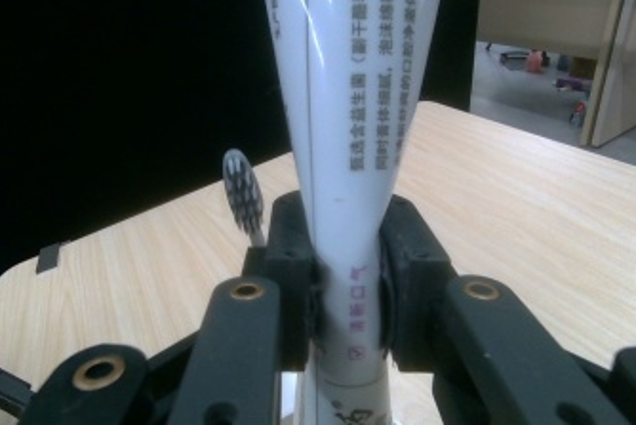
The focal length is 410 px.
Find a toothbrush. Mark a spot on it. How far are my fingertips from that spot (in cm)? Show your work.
Where the fingertips would meet: at (332, 228), depth ≈ 11.2 cm
Toothbrush: at (242, 191), depth ≈ 14.7 cm
Forward = object depth - fingertip depth = 14.7 - 11.2 = 3.5 cm
Right of the fingertips ≈ -2.9 cm
Down from the fingertips ≈ -1.0 cm
Straight-line distance = √(forward² + right² + down²) = √(3.5² + (-2.9)² + (-1.0)²) = 4.7 cm
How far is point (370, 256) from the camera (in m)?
0.080
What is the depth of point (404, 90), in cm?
6.8
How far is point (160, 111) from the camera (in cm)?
67.9
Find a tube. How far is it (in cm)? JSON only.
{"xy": [349, 16], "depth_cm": 6.2}
